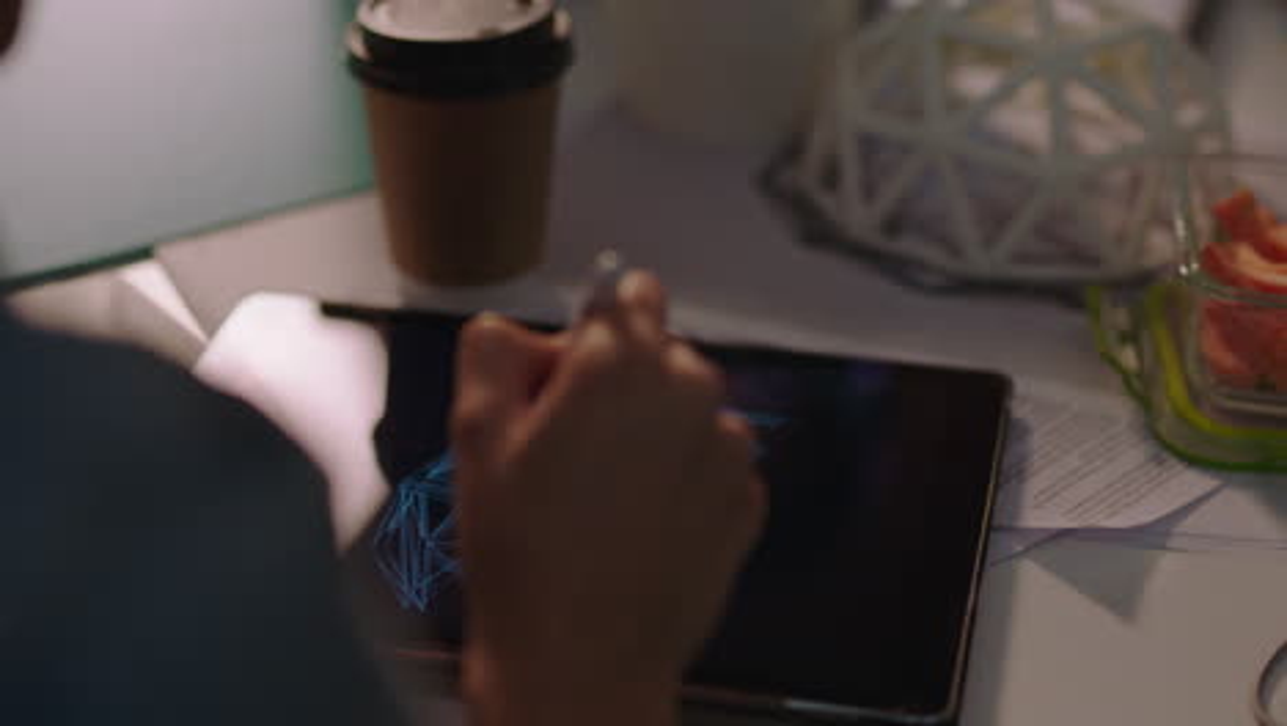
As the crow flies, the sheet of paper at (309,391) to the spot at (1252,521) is 14 inches.
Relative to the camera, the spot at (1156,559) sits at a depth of 26 inches.
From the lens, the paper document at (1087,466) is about 27 inches away.
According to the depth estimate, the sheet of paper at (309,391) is 27 inches from the camera.
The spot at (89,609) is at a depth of 17 inches.
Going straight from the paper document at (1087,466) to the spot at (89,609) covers 16 inches.
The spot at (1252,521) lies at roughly 26 inches from the camera.
